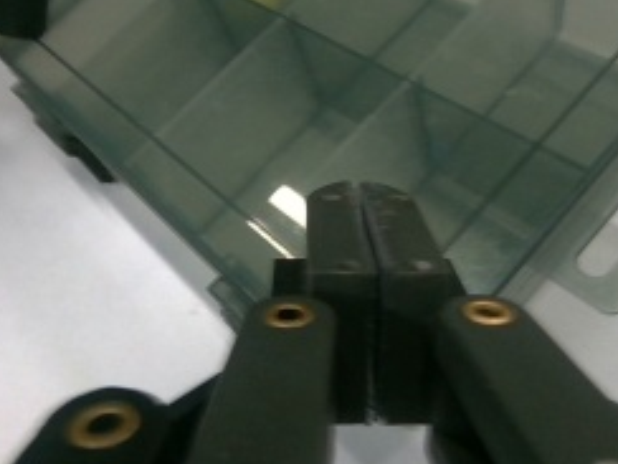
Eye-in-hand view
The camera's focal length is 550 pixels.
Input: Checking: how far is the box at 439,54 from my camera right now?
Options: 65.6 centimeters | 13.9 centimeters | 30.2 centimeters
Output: 13.9 centimeters
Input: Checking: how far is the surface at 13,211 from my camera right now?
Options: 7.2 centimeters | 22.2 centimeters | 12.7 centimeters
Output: 22.2 centimeters
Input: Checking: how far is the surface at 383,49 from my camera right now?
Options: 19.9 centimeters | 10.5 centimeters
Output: 19.9 centimeters
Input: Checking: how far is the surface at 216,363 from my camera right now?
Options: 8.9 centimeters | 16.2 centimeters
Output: 16.2 centimeters
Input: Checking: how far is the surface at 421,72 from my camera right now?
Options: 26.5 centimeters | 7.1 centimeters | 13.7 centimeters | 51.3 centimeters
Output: 13.7 centimeters
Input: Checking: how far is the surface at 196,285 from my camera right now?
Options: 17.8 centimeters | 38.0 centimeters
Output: 17.8 centimeters
